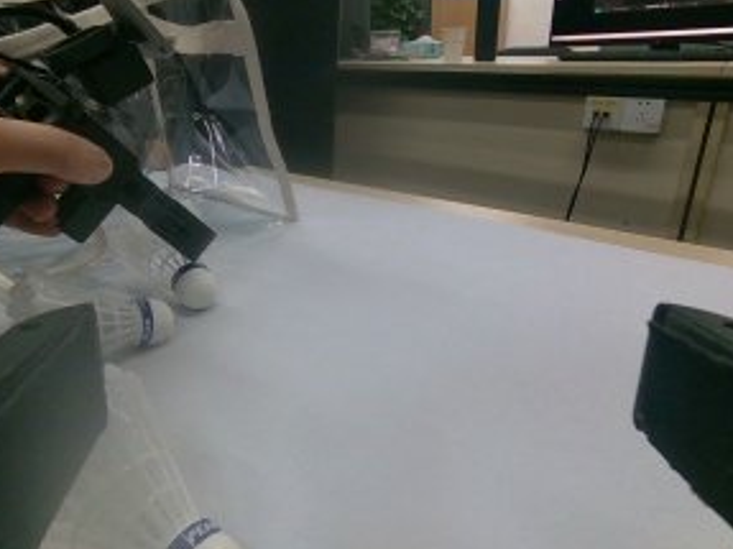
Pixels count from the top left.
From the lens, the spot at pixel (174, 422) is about 24 cm away.
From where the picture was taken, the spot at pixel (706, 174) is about 133 cm away.
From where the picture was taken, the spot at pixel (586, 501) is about 20 cm away.
